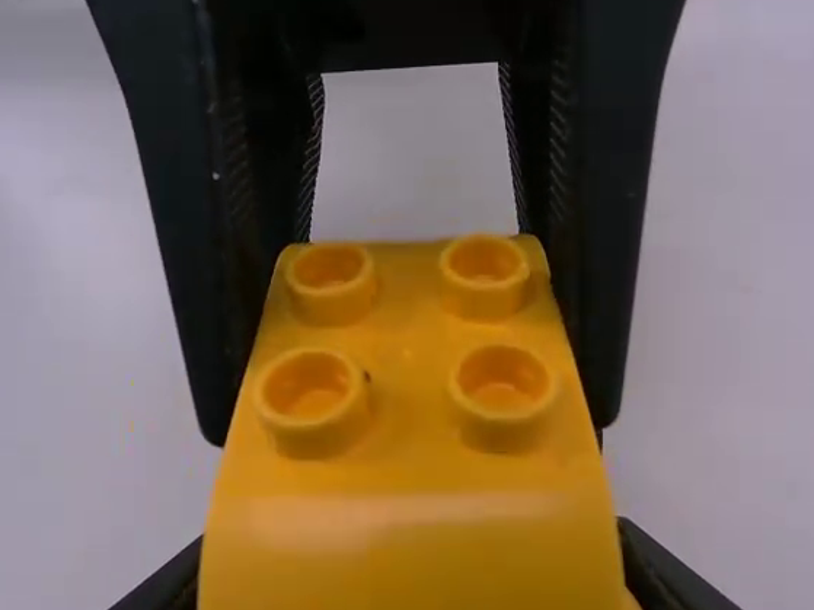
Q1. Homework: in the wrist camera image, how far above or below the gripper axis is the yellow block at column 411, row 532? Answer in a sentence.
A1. In the gripper's frame, the yellow block at column 411, row 532 sits relative to its pointing line, up or down, at 3.7 centimetres up.

